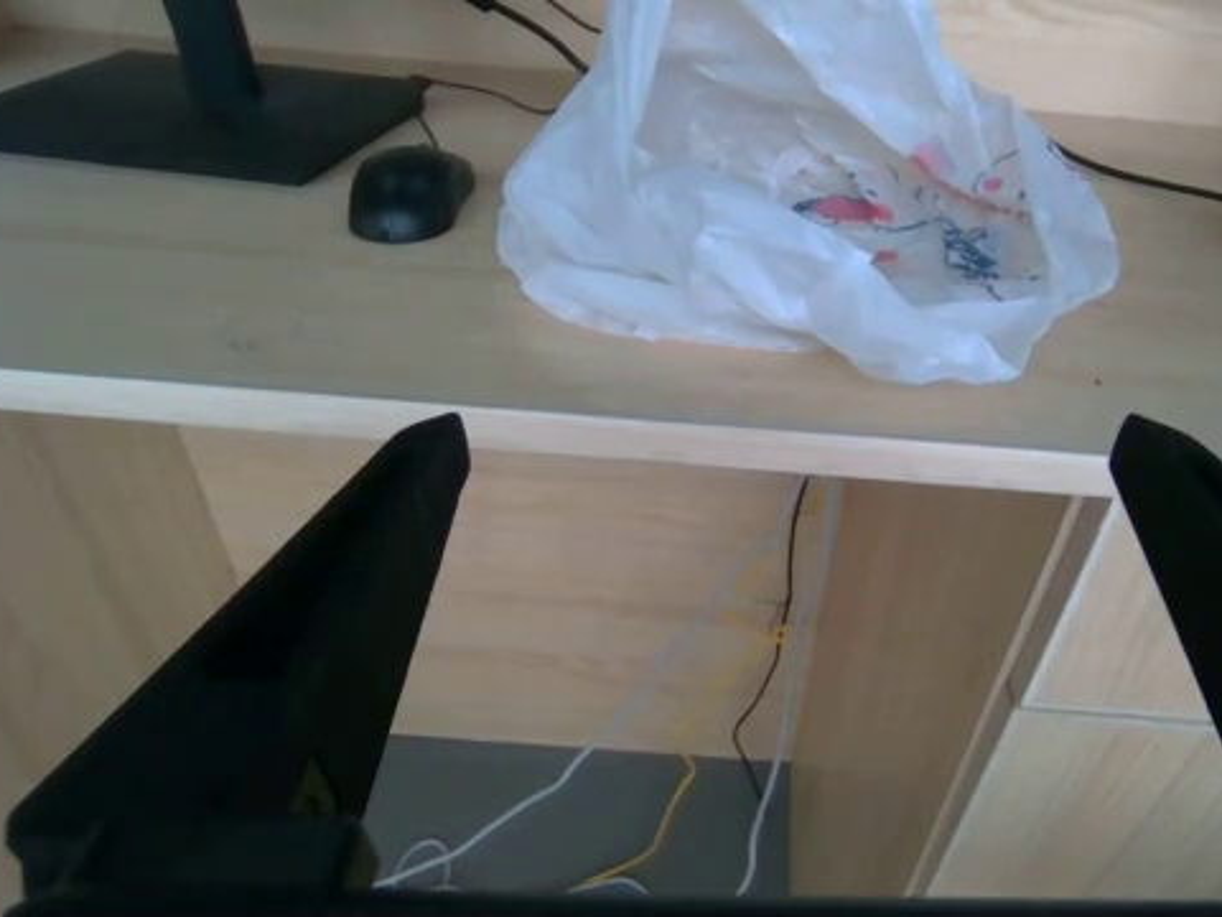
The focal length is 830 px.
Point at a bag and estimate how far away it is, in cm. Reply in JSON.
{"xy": [787, 177], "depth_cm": 50.0}
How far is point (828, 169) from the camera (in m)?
0.506
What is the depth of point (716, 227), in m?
0.285
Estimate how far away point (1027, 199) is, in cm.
42.1
